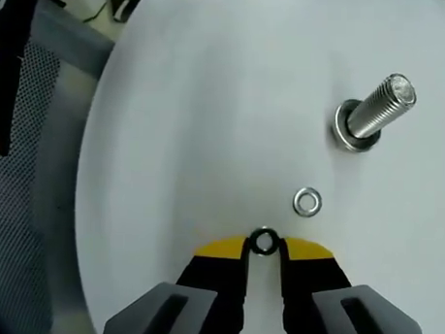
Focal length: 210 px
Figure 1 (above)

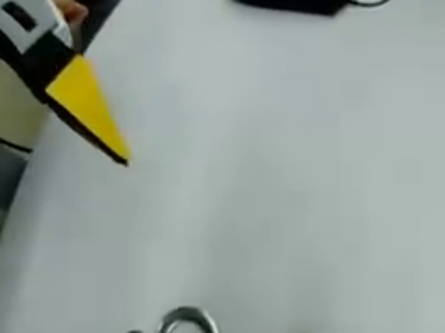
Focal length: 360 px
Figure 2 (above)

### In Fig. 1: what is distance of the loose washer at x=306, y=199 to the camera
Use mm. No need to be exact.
Approximately 124 mm

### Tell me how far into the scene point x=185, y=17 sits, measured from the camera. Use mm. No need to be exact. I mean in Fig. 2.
Approximately 312 mm

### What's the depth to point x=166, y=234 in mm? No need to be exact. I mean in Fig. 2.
Approximately 210 mm

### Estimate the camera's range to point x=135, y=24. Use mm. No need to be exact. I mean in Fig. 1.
Approximately 179 mm

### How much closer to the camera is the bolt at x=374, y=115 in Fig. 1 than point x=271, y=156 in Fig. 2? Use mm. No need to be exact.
141 mm

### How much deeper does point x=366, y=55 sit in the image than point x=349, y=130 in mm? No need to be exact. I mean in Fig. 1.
Approximately 21 mm

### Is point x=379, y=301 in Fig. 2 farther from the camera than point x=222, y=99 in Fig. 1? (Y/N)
Y

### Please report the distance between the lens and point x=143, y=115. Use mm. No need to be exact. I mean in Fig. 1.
Approximately 154 mm

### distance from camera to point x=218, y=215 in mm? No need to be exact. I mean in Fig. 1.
Approximately 132 mm

